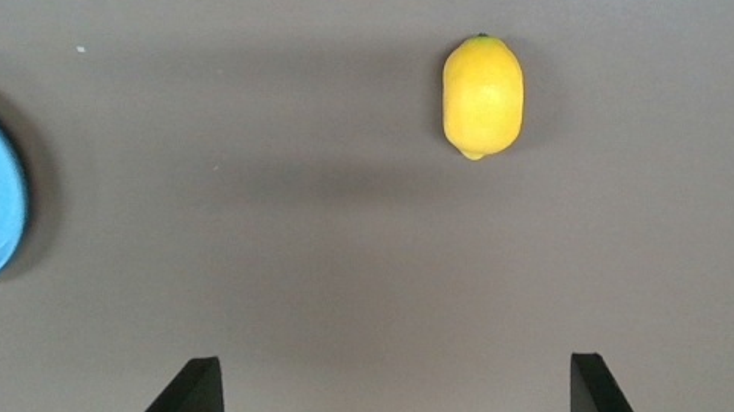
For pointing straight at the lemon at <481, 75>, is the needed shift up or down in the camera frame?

up

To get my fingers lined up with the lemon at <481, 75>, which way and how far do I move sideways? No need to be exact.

right 44 millimetres

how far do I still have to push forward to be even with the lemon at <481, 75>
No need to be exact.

246 millimetres

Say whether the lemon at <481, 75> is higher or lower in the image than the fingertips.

higher

